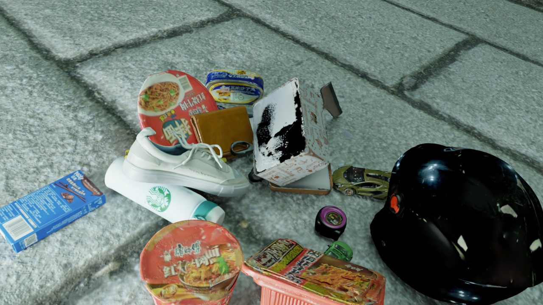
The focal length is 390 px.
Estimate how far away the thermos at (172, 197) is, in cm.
68.7
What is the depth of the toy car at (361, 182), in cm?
80.7
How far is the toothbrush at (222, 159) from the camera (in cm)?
73.6
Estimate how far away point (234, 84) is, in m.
0.957
